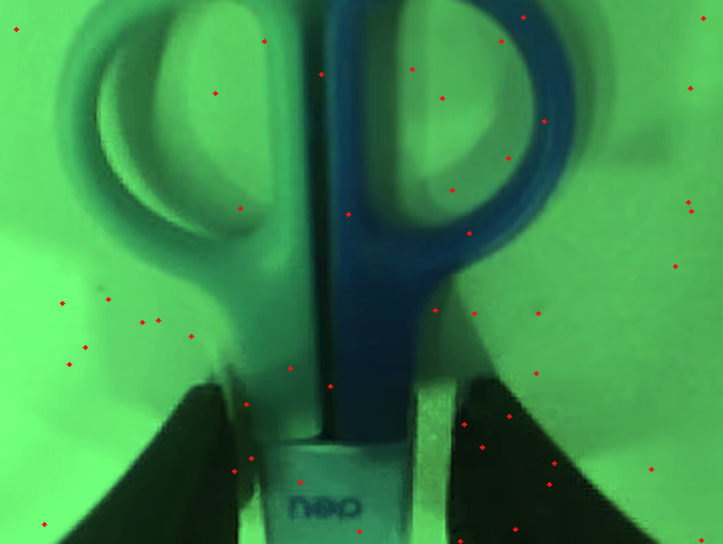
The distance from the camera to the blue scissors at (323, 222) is 0.11 metres.
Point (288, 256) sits 0.11 metres from the camera.
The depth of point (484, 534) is 0.10 metres.
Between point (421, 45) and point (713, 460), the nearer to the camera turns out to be point (421, 45).
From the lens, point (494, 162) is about 0.11 metres away.
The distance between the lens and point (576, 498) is 0.09 metres.
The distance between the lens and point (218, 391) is 0.12 metres.
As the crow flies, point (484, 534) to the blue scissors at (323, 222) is 0.04 metres.
